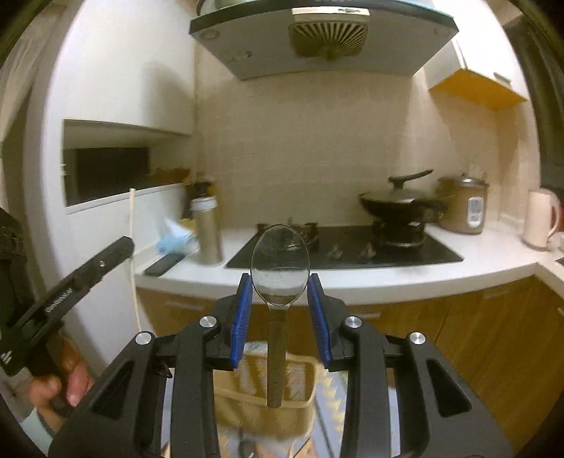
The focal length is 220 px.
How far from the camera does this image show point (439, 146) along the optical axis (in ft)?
2.684

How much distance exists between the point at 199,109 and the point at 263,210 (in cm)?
65.9

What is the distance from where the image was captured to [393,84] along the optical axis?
0.781 metres

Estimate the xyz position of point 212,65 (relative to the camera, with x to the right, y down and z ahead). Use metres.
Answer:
(-0.378, -0.902, 0.899)

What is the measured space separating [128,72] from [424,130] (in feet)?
4.297

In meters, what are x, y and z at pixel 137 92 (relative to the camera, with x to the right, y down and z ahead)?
(-0.538, -0.516, 0.558)

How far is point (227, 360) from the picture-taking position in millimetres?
61

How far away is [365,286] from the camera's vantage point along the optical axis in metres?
0.455

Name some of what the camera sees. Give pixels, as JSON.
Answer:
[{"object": "spoon", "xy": [280, 260]}, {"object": "basket", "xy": [300, 387]}]

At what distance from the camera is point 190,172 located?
1053 mm

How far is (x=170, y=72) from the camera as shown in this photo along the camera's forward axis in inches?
28.24

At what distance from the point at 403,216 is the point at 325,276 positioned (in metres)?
0.343

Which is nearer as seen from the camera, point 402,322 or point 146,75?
point 402,322

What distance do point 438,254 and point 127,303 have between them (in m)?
1.017

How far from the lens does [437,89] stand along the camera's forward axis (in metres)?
0.702

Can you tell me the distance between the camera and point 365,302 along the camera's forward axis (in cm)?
46.5

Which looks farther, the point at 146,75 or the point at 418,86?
the point at 418,86

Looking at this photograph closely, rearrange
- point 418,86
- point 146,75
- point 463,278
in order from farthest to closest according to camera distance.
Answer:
1. point 418,86
2. point 146,75
3. point 463,278
